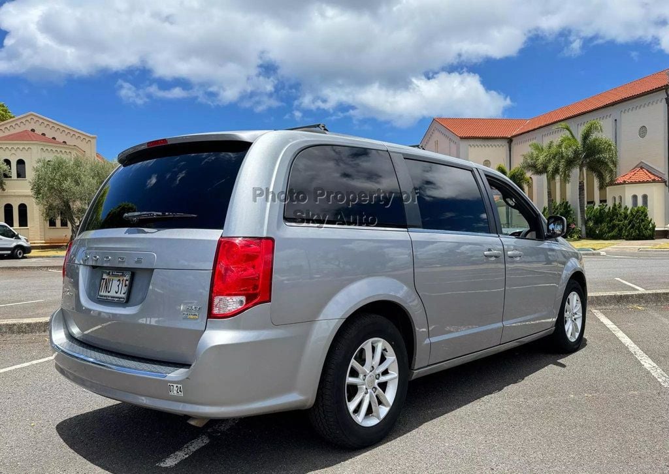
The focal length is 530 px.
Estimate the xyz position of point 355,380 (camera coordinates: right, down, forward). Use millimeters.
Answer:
(127, 862, 3172)

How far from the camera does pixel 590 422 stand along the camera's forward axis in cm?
365

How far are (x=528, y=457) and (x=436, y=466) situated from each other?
0.57 meters

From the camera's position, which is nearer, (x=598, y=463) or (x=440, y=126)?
(x=598, y=463)

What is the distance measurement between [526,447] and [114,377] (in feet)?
8.11

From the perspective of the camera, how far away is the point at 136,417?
385 cm

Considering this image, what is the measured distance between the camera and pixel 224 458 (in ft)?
10.2

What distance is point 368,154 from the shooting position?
3580 mm

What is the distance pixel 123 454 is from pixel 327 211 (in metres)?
1.91

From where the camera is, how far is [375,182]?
3.54 m

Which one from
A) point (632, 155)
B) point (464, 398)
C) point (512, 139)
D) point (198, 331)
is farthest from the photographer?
point (512, 139)

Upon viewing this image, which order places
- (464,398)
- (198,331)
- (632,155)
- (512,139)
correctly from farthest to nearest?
(512,139) → (632,155) → (464,398) → (198,331)

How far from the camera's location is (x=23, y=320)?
6535 mm

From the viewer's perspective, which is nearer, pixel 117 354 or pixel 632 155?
pixel 117 354

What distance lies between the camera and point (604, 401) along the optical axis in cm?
407

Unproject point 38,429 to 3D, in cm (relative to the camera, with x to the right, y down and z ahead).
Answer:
(-201, 131, 360)

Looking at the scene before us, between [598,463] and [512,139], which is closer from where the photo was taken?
[598,463]

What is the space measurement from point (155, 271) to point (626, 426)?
322 centimetres

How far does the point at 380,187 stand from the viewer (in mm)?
3547

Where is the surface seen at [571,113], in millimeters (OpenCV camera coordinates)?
(22221, -11616, 49719)

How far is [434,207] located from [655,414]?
2.15 metres

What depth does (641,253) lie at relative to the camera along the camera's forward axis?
24.0 meters

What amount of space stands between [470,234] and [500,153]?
5703 centimetres
